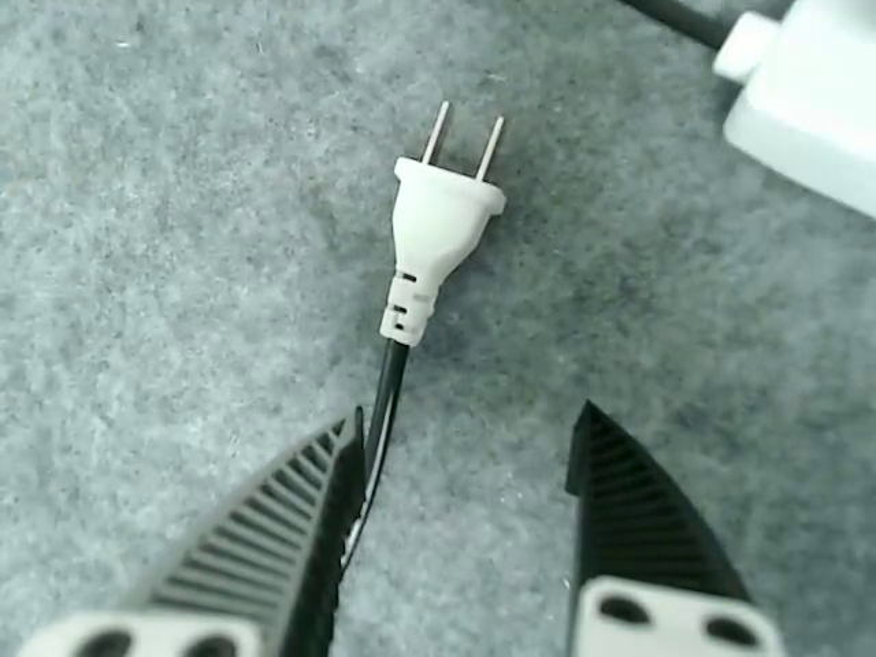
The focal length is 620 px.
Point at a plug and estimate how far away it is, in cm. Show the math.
Position in the image: (442, 211)
Edge pixels: (391, 220), (484, 228)
Size in pixels = √((484 - 391)² + (228 - 220)²) = 93 px
True size ≈ 2.0 cm
Distance = focal length · true size / size in pixels = 620 · 2.0 / 93 = 13.3 cm
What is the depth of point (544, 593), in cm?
14.2
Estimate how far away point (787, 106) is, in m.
0.110
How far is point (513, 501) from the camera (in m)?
0.143
